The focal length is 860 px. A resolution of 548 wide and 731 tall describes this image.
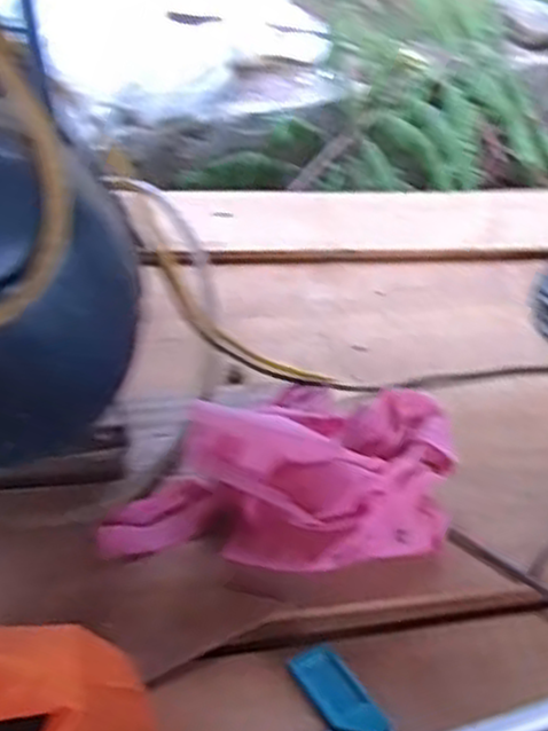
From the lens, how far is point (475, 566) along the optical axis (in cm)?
79.0

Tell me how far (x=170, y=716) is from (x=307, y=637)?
0.13 metres

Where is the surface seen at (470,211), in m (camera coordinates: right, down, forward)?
(0.335, -0.259, 1.463)

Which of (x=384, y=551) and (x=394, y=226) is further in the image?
(x=394, y=226)

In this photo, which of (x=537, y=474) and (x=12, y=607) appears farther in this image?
(x=537, y=474)

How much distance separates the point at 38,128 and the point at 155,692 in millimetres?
447

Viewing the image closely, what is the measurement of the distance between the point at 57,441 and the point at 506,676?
466mm

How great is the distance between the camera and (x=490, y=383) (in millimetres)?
1065

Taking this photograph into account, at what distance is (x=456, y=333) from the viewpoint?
123.9 cm

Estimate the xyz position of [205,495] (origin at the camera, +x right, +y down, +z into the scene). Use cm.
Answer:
(-6.7, 13.2, 87.5)

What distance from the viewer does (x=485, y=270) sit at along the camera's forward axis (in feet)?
4.52

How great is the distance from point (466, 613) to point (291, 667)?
171 millimetres

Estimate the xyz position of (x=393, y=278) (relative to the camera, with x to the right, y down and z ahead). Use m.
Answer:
(0.193, -0.136, 1.383)

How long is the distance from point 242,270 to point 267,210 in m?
0.21

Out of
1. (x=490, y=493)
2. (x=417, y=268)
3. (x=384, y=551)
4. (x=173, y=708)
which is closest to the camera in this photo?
(x=173, y=708)

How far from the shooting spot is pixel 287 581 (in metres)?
0.77

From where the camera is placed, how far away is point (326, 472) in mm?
729

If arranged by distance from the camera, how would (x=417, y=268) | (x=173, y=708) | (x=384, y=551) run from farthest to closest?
(x=417, y=268) > (x=384, y=551) > (x=173, y=708)

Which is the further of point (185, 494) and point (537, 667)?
point (185, 494)

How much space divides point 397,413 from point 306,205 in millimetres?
798

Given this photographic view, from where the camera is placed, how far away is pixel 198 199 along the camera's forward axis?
1517mm

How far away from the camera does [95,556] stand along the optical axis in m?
0.79

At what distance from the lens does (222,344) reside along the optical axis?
110.7cm
